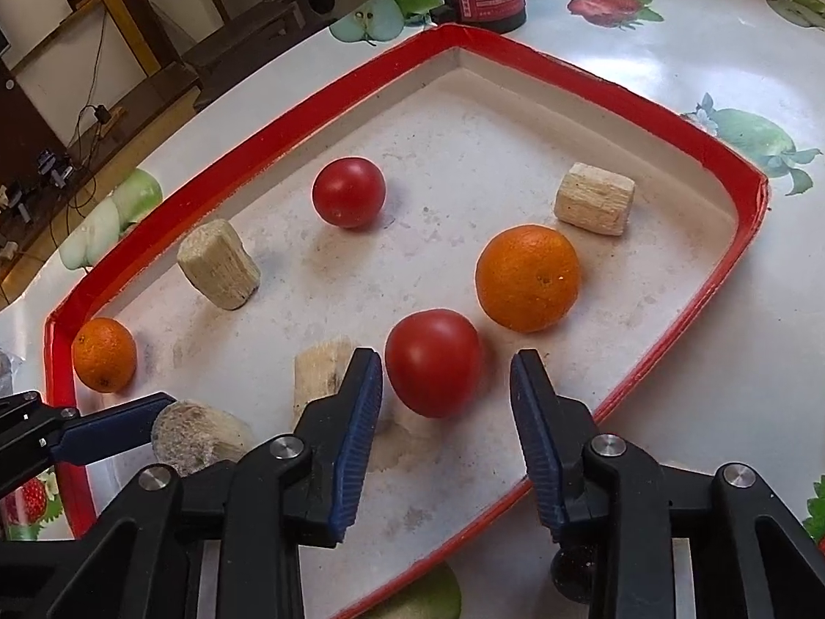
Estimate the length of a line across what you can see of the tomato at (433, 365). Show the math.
Actual size ≈ 3.4 cm
Edges: (433, 309), (433, 417)
Size in the image = 417 - 309 = 108 px
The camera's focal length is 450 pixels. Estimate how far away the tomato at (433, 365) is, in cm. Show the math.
Distance from the camera = focal length · actual size / size in the image = 450 · 3.4 / 108 = 14.2 cm
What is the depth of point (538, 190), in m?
0.194
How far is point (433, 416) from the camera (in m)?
0.135
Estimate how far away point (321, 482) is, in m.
0.073
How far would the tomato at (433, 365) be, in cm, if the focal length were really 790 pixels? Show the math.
Distance from the camera = focal length · actual size / size in the image = 790 · 3.4 / 108 = 24.9 cm
